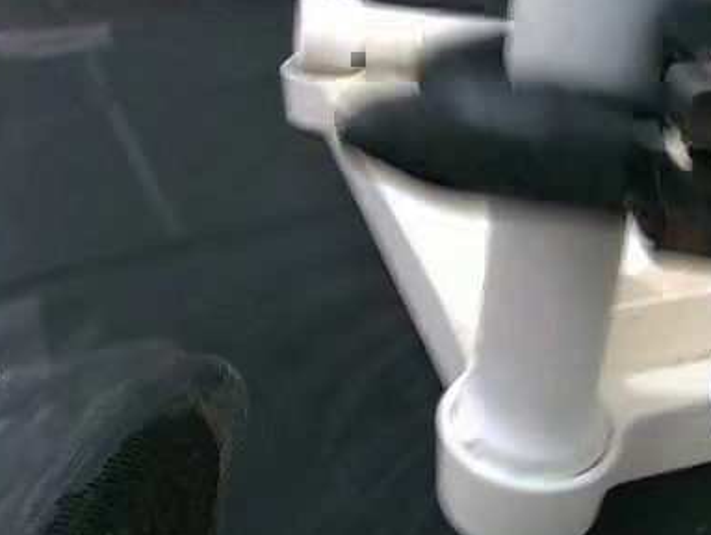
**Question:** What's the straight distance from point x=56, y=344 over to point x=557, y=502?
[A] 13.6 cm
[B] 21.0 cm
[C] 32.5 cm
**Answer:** [B]

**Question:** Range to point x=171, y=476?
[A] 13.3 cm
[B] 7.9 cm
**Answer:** [B]

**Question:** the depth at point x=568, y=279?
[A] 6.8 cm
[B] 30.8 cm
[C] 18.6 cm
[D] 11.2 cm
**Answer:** [C]

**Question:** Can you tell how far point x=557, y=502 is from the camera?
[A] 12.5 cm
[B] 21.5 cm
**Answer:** [B]

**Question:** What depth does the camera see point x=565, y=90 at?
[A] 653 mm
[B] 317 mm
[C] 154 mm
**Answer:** [C]

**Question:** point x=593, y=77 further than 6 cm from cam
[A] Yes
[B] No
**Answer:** [A]

